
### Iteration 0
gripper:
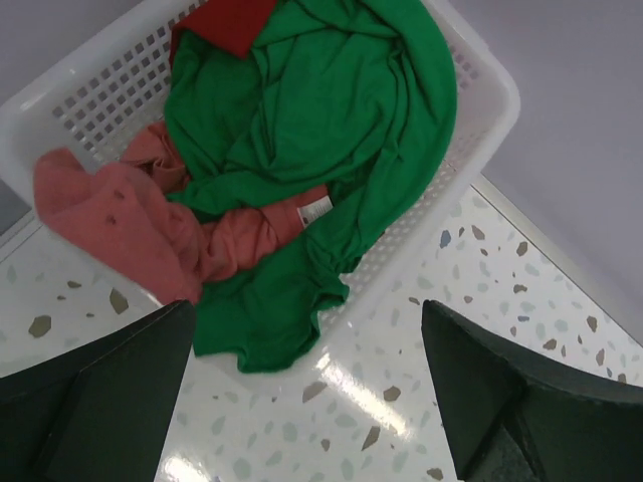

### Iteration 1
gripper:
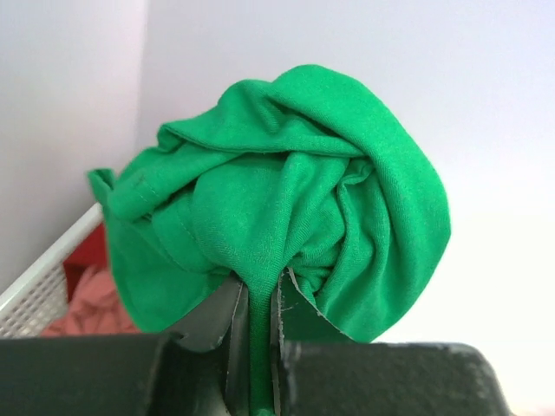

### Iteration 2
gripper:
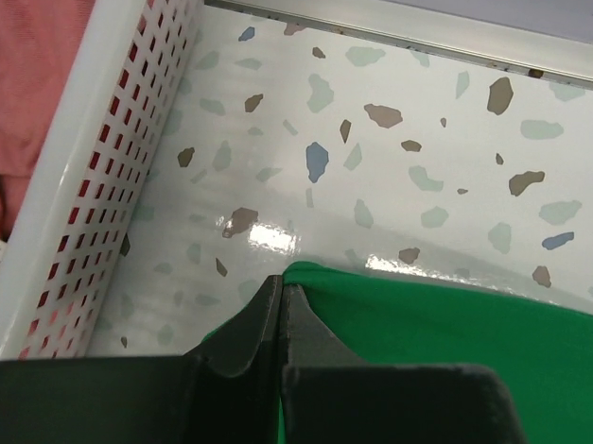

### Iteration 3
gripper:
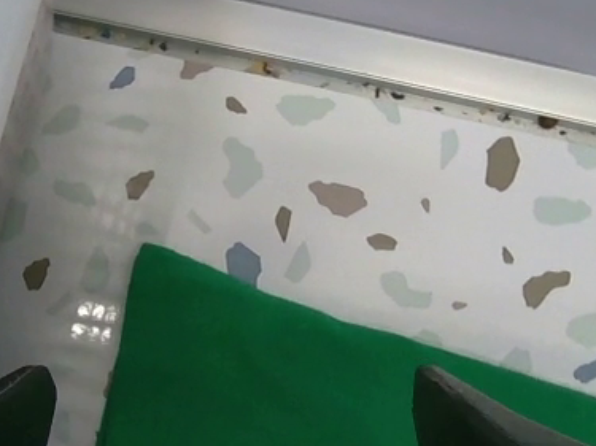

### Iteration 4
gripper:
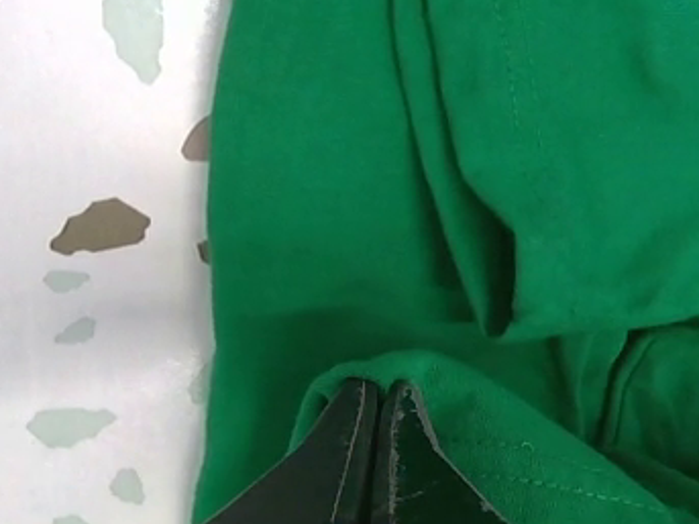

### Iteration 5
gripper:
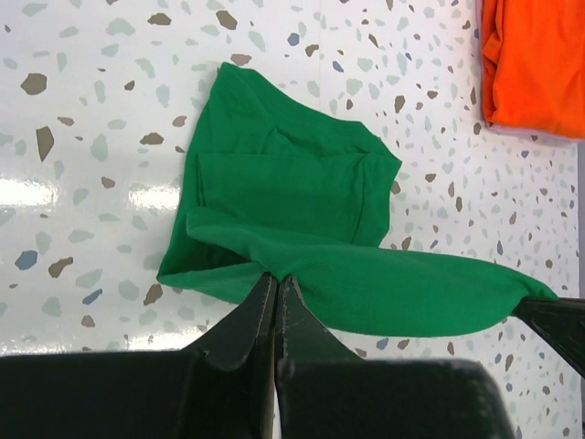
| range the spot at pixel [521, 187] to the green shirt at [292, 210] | 388 mm. |
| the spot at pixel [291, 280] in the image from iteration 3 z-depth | 220 mm. |
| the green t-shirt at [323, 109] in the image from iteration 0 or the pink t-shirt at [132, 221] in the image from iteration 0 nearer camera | The pink t-shirt. |
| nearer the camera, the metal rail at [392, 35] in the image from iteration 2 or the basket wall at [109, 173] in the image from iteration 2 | The basket wall. |
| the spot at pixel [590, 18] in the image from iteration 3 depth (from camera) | 215 mm. |
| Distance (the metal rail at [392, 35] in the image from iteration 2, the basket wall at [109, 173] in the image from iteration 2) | 164 mm. |
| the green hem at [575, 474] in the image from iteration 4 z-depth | 160 mm. |
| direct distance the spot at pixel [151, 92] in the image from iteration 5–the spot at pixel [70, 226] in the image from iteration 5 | 130 mm. |
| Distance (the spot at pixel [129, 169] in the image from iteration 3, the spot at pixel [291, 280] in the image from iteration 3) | 71 mm. |
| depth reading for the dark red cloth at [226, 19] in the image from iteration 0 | 288 mm. |
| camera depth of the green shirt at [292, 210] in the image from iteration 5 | 356 mm. |
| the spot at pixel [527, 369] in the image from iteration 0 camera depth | 82 mm. |
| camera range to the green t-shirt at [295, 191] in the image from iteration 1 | 121 mm. |
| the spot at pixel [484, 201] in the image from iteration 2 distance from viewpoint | 187 mm. |
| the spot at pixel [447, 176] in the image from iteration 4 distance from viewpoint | 174 mm. |
